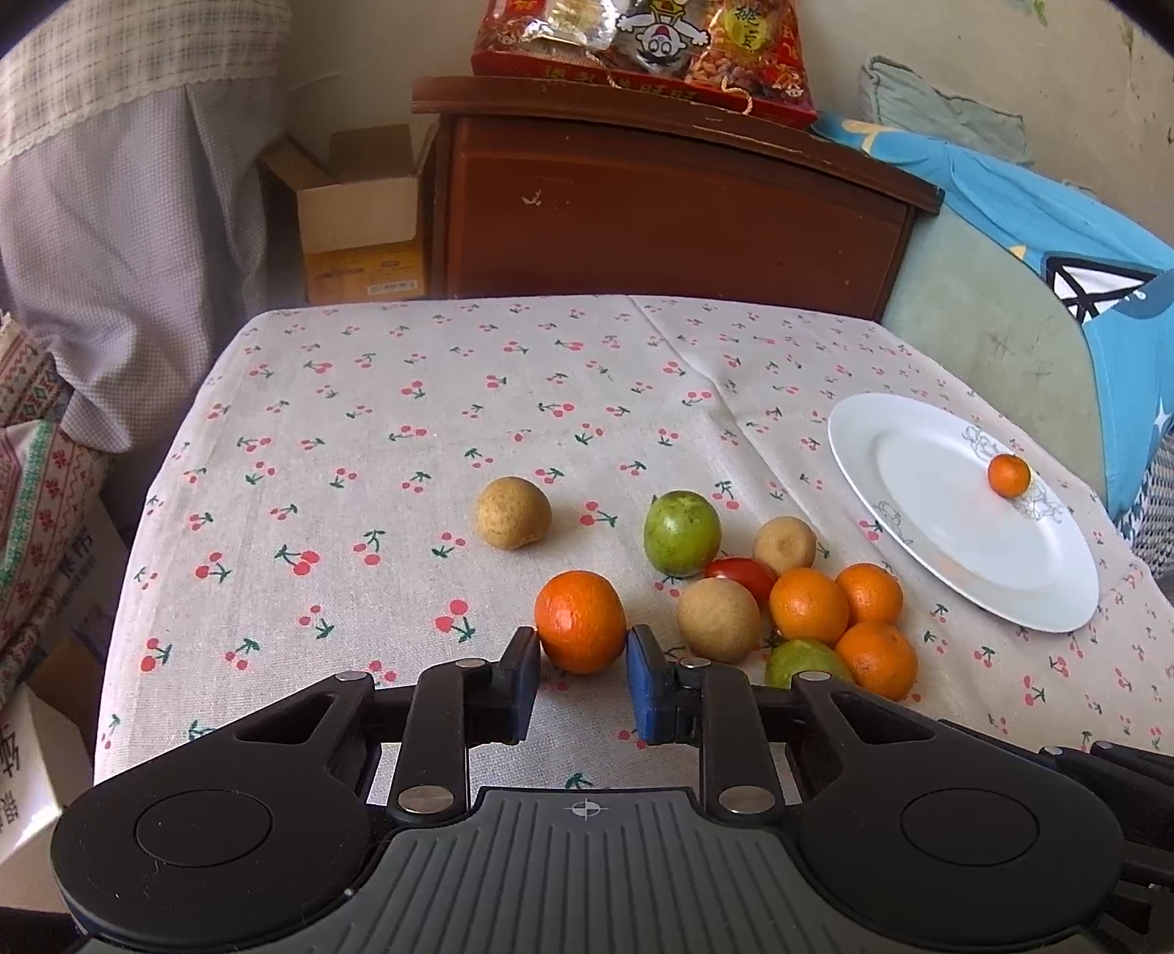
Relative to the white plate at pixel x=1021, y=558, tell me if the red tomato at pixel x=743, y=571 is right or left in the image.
left
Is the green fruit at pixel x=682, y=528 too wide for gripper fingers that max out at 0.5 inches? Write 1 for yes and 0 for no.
1
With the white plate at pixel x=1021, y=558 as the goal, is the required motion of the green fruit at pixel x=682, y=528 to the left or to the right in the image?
right
